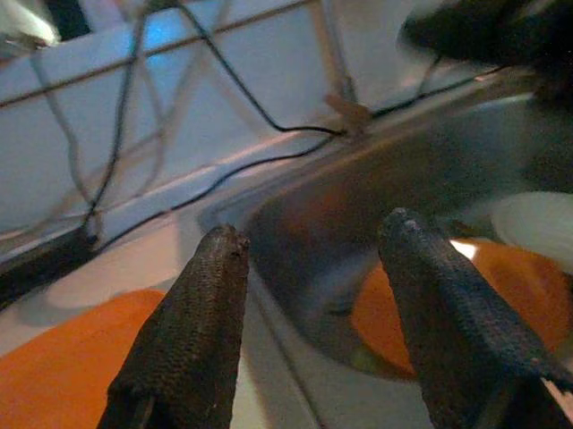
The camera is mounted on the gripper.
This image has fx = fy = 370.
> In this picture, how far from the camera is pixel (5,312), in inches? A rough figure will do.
about 15 in
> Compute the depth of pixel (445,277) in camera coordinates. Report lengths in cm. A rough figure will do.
about 7 cm
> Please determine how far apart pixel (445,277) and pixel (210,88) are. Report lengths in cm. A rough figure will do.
about 48 cm
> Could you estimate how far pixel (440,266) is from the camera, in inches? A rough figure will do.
about 3 in
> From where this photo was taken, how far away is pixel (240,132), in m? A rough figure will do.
about 0.53 m
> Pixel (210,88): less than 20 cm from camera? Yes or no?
no
